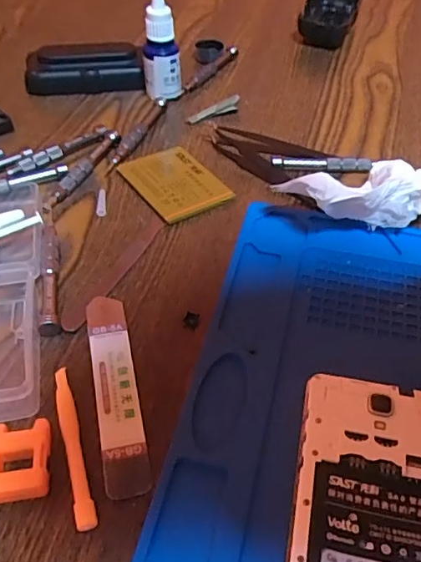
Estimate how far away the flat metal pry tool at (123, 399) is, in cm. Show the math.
Edges: (107, 297), (129, 498)
Actual size across the view ~ 10.2 cm
Apparent size = sqrt((129 - 107)**2 + (498 - 297)**2) = 202 px
Focal length ~ 530 px
Distance = focal length * actual size / apparent size = 530 * 10.2 / 202 = 26.8 cm
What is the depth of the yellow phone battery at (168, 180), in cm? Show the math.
Edges: (116, 170), (234, 195)
Actual size across the view ~ 8.7 cm
Apparent size = sqrt((234 - 116)**2 + (195 - 170)**2) = 121 px
Distance = focal length * actual size / apparent size = 530 * 8.7 / 121 = 38.1 cm
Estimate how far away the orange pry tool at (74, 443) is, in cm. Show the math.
Edges: (56, 371), (88, 531)
Actual size across the view ~ 7.5 cm
Apparent size = sqrt((88 - 56)**2 + (531 - 371)**2) = 163 px
Distance = focal length * actual size / apparent size = 530 * 7.5 / 163 = 24.4 cm
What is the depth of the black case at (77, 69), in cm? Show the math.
Edges: (24, 74), (143, 69)
Actual size across the view ~ 10.5 cm
Apparent size = sqrt((143 - 24)**2 + (74 - 69)**2) = 119 px
Distance = focal length * actual size / apparent size = 530 * 10.5 / 119 = 46.8 cm
